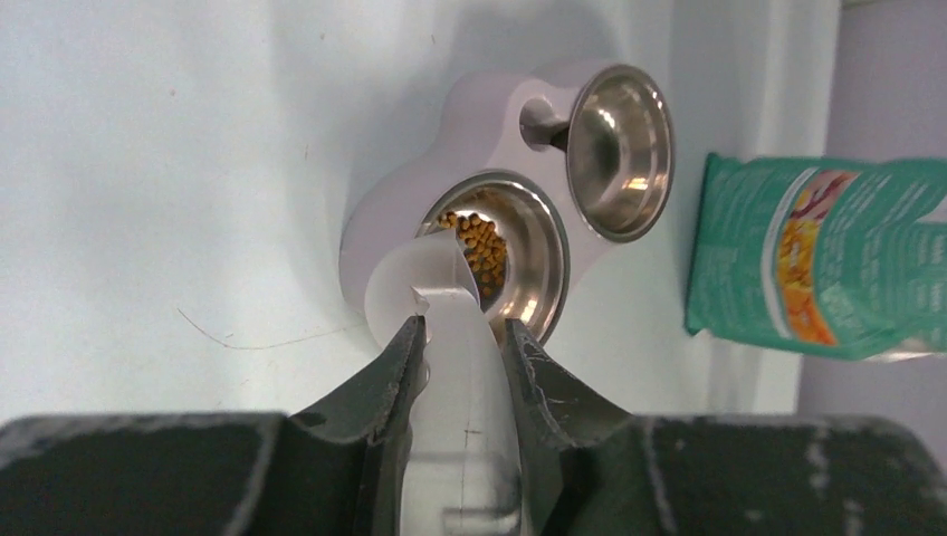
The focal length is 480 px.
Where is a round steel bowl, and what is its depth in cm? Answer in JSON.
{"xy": [620, 144], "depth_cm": 41.9}
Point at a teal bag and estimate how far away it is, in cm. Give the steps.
Location: (820, 262)
Endpoints: (815, 355), (820, 159)
Apparent size = √((820 − 815)² + (355 − 159)²) = 196 px
Actual size ≈ 17.5 cm
Depth = focal length × actual size / apparent size = 480 × 17.5 / 196 = 42.9 cm
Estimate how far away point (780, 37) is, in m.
0.613
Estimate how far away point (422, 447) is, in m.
0.099
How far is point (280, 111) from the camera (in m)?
0.267
